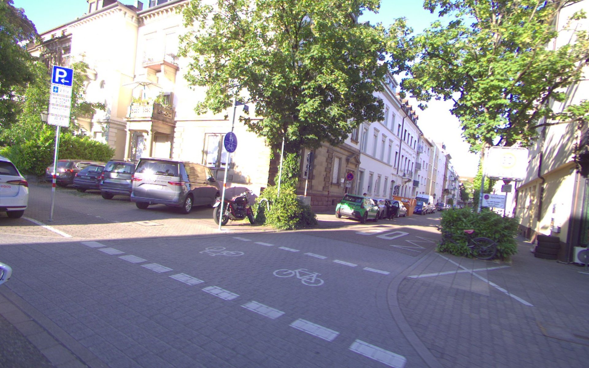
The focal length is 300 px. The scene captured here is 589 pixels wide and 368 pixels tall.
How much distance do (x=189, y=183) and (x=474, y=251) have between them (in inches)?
377

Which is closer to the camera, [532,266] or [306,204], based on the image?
[532,266]

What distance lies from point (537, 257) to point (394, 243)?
533 cm

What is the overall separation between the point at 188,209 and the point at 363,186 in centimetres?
1988

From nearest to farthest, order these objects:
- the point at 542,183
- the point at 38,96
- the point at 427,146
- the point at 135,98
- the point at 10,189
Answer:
the point at 10,189 < the point at 542,183 < the point at 38,96 < the point at 135,98 < the point at 427,146

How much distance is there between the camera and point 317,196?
19.8 meters

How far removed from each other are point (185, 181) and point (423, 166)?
51602 millimetres

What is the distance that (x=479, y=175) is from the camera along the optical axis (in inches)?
405

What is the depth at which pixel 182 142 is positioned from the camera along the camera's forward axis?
18.7 meters

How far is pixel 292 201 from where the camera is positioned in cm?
1127

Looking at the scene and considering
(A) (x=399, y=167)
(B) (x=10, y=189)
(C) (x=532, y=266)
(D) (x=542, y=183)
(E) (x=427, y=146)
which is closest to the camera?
(B) (x=10, y=189)

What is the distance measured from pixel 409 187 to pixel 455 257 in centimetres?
3810

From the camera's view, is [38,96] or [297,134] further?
[38,96]

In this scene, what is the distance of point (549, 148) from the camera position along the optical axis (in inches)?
542

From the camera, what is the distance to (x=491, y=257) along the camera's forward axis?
28.6ft

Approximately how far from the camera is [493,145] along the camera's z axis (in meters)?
10.1

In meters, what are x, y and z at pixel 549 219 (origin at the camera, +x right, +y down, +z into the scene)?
(10.95, 1.13, 13.07)

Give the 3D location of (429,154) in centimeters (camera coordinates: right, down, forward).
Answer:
(2576, -704, 5839)

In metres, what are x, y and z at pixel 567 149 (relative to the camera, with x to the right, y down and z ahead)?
(9.59, -1.47, 10.68)

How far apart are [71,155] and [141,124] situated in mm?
4728

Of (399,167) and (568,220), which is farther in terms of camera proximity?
(399,167)

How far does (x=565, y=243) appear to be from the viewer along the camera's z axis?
33.9ft

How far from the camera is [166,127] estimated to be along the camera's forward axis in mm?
21121
